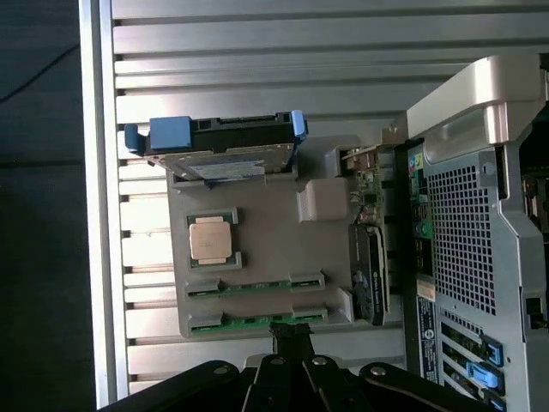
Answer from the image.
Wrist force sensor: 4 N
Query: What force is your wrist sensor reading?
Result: My wrist force sensor reads 4 N.
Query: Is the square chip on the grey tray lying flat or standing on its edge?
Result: Lying flat.
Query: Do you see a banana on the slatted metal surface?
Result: No, there isn't one.
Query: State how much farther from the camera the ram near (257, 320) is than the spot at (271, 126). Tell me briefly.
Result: About 13.2 cm further away.
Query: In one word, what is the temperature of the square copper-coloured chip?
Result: Unknown
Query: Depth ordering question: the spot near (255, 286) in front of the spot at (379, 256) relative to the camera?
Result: no
